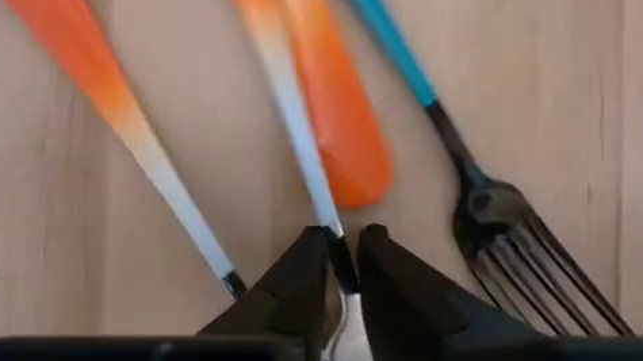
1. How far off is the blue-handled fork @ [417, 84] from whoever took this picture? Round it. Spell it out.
four inches
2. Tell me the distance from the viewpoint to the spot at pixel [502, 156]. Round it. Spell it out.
four inches
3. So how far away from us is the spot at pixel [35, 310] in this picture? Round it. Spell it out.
four inches
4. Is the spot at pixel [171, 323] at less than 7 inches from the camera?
yes
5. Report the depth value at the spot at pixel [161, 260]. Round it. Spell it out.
four inches
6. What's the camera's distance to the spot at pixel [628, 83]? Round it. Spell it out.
four inches
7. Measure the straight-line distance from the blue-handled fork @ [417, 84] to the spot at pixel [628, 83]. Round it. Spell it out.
two inches
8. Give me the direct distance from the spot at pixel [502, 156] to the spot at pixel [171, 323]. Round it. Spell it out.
four inches
